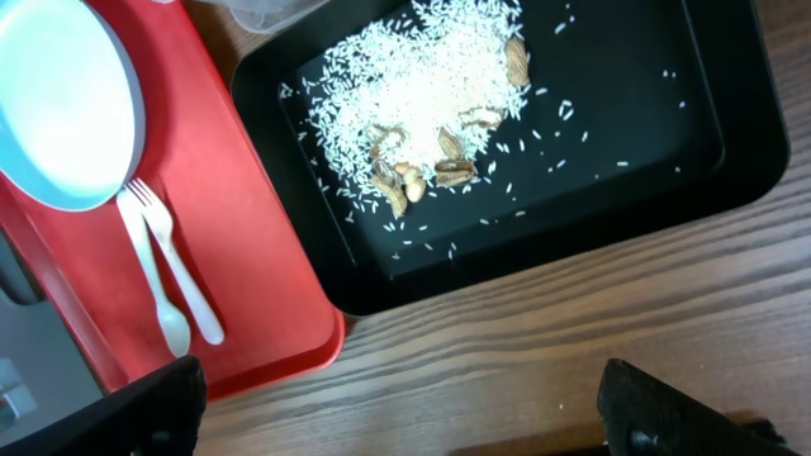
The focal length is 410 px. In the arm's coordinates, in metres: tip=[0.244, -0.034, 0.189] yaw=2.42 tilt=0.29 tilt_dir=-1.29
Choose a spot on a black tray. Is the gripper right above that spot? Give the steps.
Black tray: pixel (710, 139)
Where the gripper would land: (473, 202)
Error right in the picture ≈ 0.132 m
Error up in the picture ≈ 0.044 m
Picture right, in the arm's axes = (cos(yaw), sin(yaw)) = (cos(2.42), sin(2.42)) = (-0.751, 0.661)
Picture up, in the arm's axes = (-sin(yaw), cos(yaw)) = (-0.661, -0.751)
Move = error right * picture right + error up * picture up = 0.132 * (-0.751, 0.661) + 0.044 * (-0.661, -0.751) = (-0.128, 0.054) m
New position = tip + move = (0.244, -0.034) + (-0.128, 0.054) = (0.116, 0.020) m
Length of the move = sqrt((-0.128)^2 + 0.054^2) = 0.139 m
Lined up (within 0.02 m)? 0.139 >= 0.02, so no
